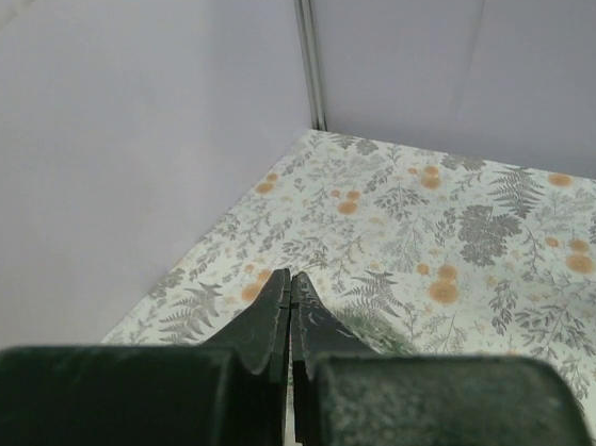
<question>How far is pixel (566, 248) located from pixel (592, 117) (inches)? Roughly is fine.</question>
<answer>10 inches</answer>
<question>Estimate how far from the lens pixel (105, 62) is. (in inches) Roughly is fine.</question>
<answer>22 inches</answer>
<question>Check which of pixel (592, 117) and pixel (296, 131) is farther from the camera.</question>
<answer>Pixel (296, 131)</answer>
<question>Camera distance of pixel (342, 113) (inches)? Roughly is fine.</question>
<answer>41 inches</answer>
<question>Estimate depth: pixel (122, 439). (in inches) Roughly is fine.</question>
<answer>1 inch</answer>
